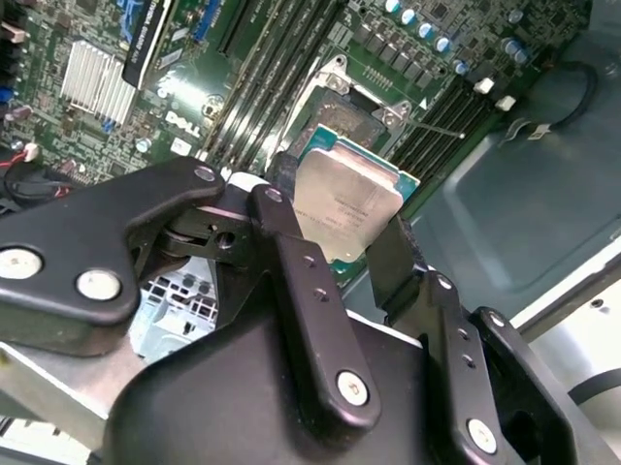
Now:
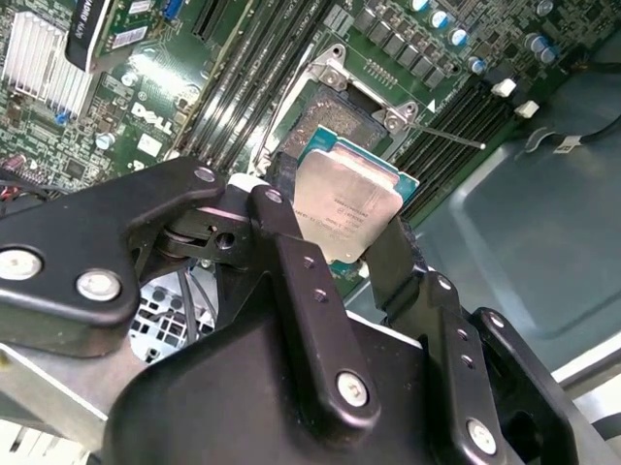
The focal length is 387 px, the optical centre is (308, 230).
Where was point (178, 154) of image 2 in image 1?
[206, 154]
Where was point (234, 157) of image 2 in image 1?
[253, 155]
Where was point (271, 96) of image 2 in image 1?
[284, 101]
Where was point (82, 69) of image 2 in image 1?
[135, 86]
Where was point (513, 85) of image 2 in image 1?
[492, 83]
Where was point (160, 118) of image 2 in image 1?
[190, 124]
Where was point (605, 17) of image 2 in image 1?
[569, 22]
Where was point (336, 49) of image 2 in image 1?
[338, 59]
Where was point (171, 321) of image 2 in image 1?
[200, 304]
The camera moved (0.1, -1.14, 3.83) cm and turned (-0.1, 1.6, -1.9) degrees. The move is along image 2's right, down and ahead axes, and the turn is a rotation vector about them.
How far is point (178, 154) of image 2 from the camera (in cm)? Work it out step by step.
Match in image 1: (206, 154)
Lens distortion: small
Without the rotation = (206, 154) rotated by (0.1, -1.6, 1.9) degrees = (197, 149)
Shift in x = 197 - 178 = 19 px
Pixels from centre = 197 - 308 = -111 px
Depth = (focal length * move right - pixels from centre * move ahead) / shift = (387 * 0.1 - (-111) * 3.83) / 19 = (38.7 - (-425.13)) / 19 = 463.83 / 19 = 24.4 cm
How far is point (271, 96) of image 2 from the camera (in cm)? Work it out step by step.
Match in image 1: (284, 101)
Lens distortion: small
Without the rotation = (284, 101) rotated by (0.1, -1.6, 1.9) degrees = (277, 99)
Shift in x = 277 - 271 = 6 px, too small to triangulate
Depth: about 23.0 cm
